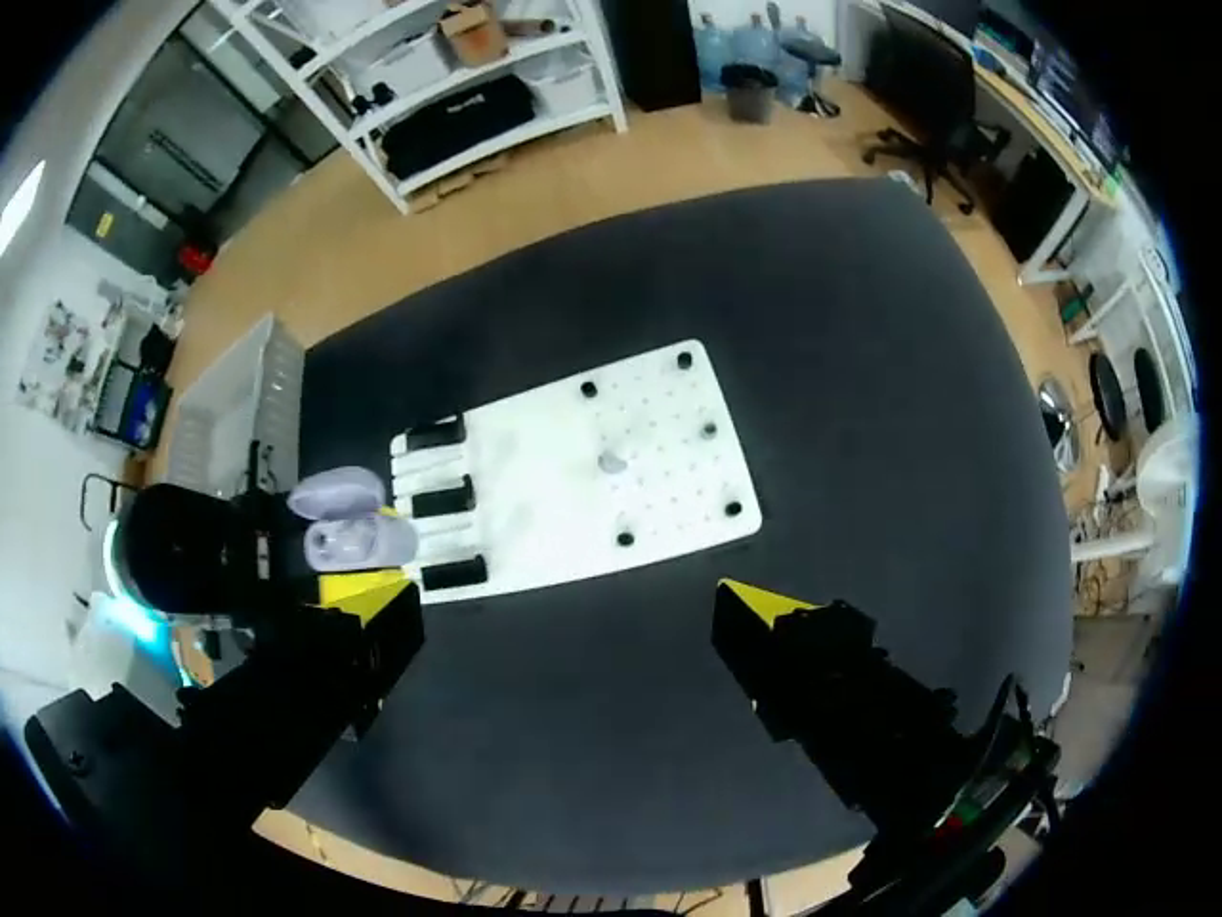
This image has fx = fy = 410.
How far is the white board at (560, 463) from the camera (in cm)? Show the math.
Physical span ≈ 15.9 cm
Edge pixels: (538, 389), (594, 576)
Span in the image = √((594 - 538)² + (576 - 389)²) = 195 px
Distance = focal length · physical span / span in the image = 410 · 15.9 / 195 = 33.4 cm
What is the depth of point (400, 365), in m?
0.40
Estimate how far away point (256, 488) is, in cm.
17.6
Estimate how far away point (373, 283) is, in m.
1.57
